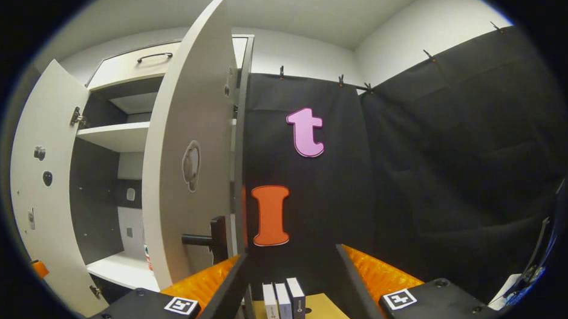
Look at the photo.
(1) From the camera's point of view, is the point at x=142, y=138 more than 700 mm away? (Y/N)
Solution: N.
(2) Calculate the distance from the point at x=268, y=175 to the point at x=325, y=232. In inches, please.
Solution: ~16.0 in.
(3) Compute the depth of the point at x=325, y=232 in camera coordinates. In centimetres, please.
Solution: ~83.4 cm.
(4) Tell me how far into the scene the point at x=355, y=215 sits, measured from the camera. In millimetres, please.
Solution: ~872 mm.
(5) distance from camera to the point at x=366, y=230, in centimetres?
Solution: ~86.2 cm.
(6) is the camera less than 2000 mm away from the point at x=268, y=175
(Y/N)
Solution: Y.
